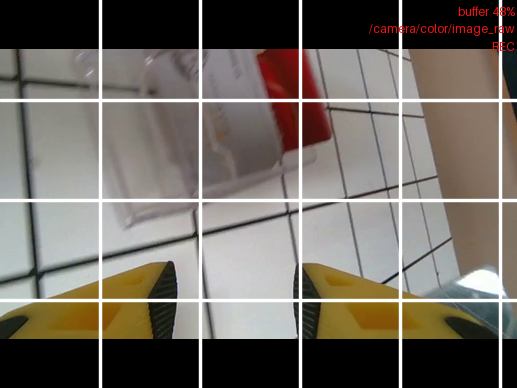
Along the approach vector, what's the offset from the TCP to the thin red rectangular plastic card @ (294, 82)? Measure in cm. Measured along the approach axis, the fingertips are short of the thin red rectangular plastic card @ (294, 82) by 15.7cm.
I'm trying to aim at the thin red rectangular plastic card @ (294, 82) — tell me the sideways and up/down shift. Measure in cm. The horizontal and vertical correction to target the thin red rectangular plastic card @ (294, 82) is 4.0cm right and 1.0cm up.
